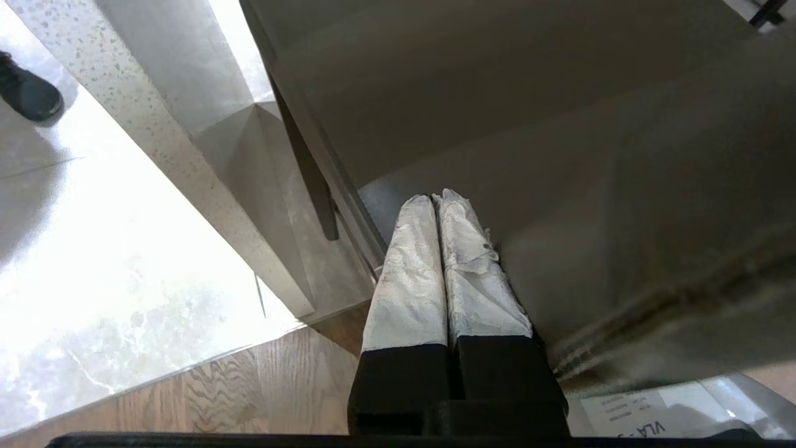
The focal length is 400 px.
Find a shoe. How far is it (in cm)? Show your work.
Position in the image: (25, 93)
Edge pixels: (12, 108), (36, 74)
Size in the image = sqrt((36 - 12)**2 + (108 - 74)**2) = 42 px
Physical size ~ 10.8 cm
Depth = focal length * physical size / size in the image = 400 * 10.8 / 42 = 102.9 cm
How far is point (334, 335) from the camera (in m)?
0.81
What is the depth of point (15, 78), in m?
1.04
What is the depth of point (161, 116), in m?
0.29
